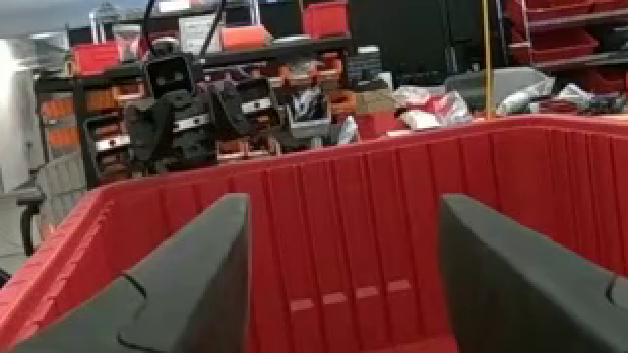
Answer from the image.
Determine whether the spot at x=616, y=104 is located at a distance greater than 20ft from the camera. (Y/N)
N
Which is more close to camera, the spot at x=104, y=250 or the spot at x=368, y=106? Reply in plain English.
In the comparison between the spot at x=104, y=250 and the spot at x=368, y=106, the closer to the camera is the spot at x=104, y=250.
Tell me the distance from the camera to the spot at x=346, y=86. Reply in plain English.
The spot at x=346, y=86 is at a depth of 8.2ft.
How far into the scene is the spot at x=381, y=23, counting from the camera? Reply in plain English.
The spot at x=381, y=23 lies at roughly 15.8ft from the camera.
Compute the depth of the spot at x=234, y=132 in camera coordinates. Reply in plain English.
From the lens, the spot at x=234, y=132 is about 2.0ft away.
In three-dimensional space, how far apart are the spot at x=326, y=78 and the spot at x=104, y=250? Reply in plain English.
Measured point to point, the spot at x=326, y=78 and the spot at x=104, y=250 are 6.3ft apart.
